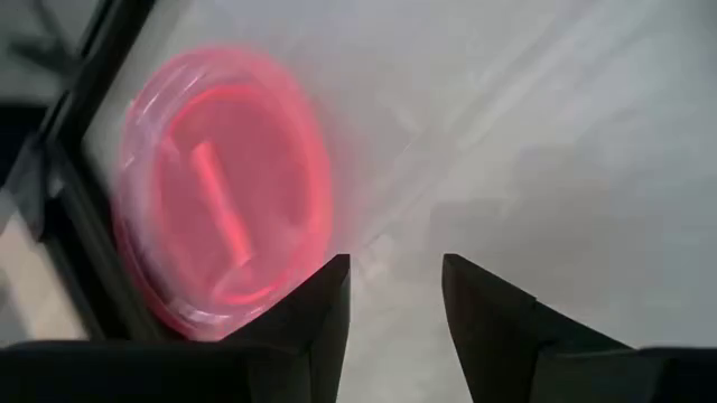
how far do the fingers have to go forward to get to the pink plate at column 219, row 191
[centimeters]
Close to 10 cm.

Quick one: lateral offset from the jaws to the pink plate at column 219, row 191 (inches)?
About 4 in to the left.

